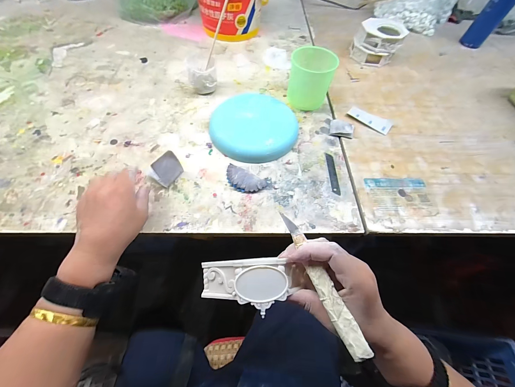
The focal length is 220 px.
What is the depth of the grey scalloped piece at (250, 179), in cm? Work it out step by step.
Endpoints: (227, 167), (267, 187)
Real size ≈ 8.2 cm
Apparent size = sqrt((267 - 227)^2 + (187 - 167)^2) = 45 px
Distance from the camera = focal length * real size / apparent size = 220 * 8.2 / 45 = 40.1 cm
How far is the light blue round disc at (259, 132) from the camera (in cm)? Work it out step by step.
Endpoints: (208, 127), (298, 127)
Real size ≈ 18.9 cm
Apparent size = 298 - 208 = 90 px
Distance from the camera = focal length * real size / apparent size = 220 * 18.9 / 90 = 46.2 cm
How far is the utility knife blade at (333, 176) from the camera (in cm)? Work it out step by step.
Endpoints: (328, 153), (337, 195)
Real size ≈ 8.2 cm
Apparent size = sqrt((337 - 328)^2 + (195 - 153)^2) = 43 px
Distance from the camera = focal length * real size / apparent size = 220 * 8.2 / 43 = 42.0 cm
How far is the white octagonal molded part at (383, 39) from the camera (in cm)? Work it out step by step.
Endpoints: (390, 18), (362, 65)
Real size ≈ 15.1 cm
Apparent size = sqrt((390 - 362)^2 + (65 - 18)^2) = 55 px
Distance from the camera = focal length * real size / apparent size = 220 * 15.1 / 55 = 60.4 cm
